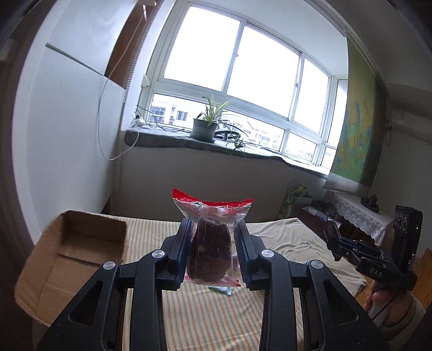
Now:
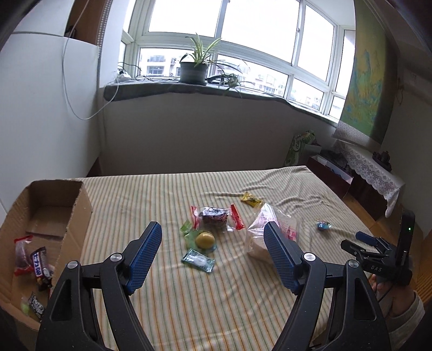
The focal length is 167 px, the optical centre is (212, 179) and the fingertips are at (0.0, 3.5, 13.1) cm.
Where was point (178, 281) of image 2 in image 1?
[208, 301]
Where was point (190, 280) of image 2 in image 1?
[217, 300]
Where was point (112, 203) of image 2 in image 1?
[145, 242]
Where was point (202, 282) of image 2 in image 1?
[225, 301]
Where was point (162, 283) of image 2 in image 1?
[196, 303]
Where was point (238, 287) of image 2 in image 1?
[250, 305]
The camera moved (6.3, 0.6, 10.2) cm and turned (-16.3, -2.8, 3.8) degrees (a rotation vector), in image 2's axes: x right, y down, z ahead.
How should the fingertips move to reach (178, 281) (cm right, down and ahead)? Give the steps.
Same point in image 1: (208, 301)
Lens distortion: too large to triangulate
Estimated depth ~ 18.8 cm
Right of the camera ~ -4.5 cm
Down from the camera ~ 13.5 cm
From the fingertips = (right, down, depth) - fingertips = (-4.5, 13.5, 18.8) - (0.0, 3.5, 13.1) = (-4.5, 10.0, 5.7) cm
Between the fingers? no
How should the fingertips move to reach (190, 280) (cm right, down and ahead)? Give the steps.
Same point in image 1: (217, 300)
Lens distortion: too large to triangulate
Estimated depth ~ 19.1 cm
Right of the camera ~ -2.9 cm
Down from the camera ~ 13.5 cm
From the fingertips = (right, down, depth) - fingertips = (-2.9, 13.5, 19.1) - (0.0, 3.5, 13.1) = (-2.9, 10.0, 6.0) cm
Between the fingers? no
